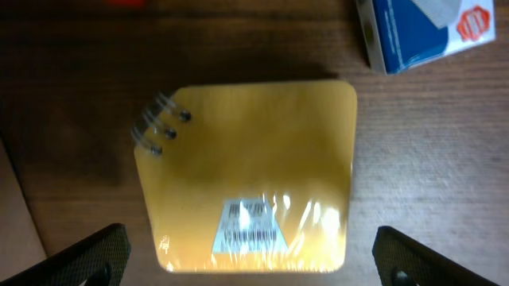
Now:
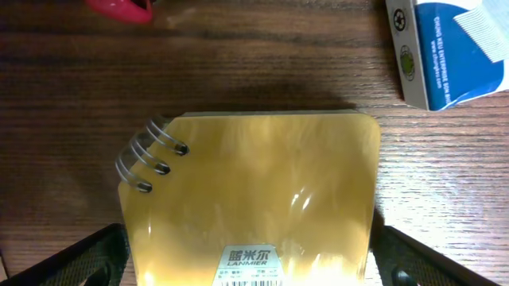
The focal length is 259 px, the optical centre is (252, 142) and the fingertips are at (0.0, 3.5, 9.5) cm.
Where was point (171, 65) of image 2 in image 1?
[165, 43]
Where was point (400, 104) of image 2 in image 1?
[367, 71]
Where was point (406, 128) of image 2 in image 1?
[375, 93]
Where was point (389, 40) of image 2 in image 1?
[354, 13]
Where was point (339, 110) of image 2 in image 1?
[320, 79]
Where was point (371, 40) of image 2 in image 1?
[338, 14]
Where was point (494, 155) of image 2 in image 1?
[454, 116]
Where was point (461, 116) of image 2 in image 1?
[424, 81]
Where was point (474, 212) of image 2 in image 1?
[438, 169]
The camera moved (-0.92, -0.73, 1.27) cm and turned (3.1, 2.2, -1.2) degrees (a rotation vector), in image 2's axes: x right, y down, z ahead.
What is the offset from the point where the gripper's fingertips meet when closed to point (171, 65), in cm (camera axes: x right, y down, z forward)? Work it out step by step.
Same point in image 1: (165, 43)
Lens distortion: small
With the camera's turn undone = (165, 43) rotated by (-3.1, -2.2, 1.2) degrees = (158, 56)
Shift in x = 158 − 171 = -13 px
Pixels from centre = 158 − 252 = -94 px
Depth = (focal length × move right − pixels from centre × move ahead) ÷ shift = (259 × (-0.92) − (-94) × 1.27) ÷ (-13) = (-238.28 − (-119.38)) ÷ (-13) = -118.9 ÷ (-13) = 9.1 cm
Right of the camera = (x − centre x) × depth ÷ focal length = (171 − 252) × 9.1 ÷ 259 = -2.8 cm
Down from the camera = (y − centre y) × depth ÷ focal length = (65 − 142) × 9.1 ÷ 259 = -2.7 cm
Offset = (right, down, depth) − fingertips = (-2.8, -2.7, 9.1) − (0.0, 3.5, 9.5) = (-2.8, -6.2, -0.4) cm
Between the fingers? no
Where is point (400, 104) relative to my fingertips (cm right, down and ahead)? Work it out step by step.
Same point in image 1: (367, 71)
Lens distortion: small
With the camera's turn undone = (367, 71) rotated by (-3.1, -2.2, 1.2) degrees = (355, 89)
Shift in x = 355 − 400 = -45 px
Pixels from centre = 355 − 252 = 103 px
Depth = (focal length × move right − pixels from centre × move ahead) ÷ shift = (259 × (-0.92) − 103 × 1.27) ÷ (-45) = (-238.28 − 130.81) ÷ (-45) = -369.09 ÷ (-45) = 8.2 cm
Right of the camera = (x − centre x) × depth ÷ focal length = (400 − 252) × 8.2 ÷ 259 = 4.7 cm
Down from the camera = (y − centre y) × depth ÷ focal length = (104 − 142) × 8.2 ÷ 259 = -1.2 cm
Offset = (right, down, depth) − fingertips = (4.7, -1.2, 8.2) − (0.0, 3.5, 9.5) = (4.7, -4.7, -1.3) cm
Between the fingers? no
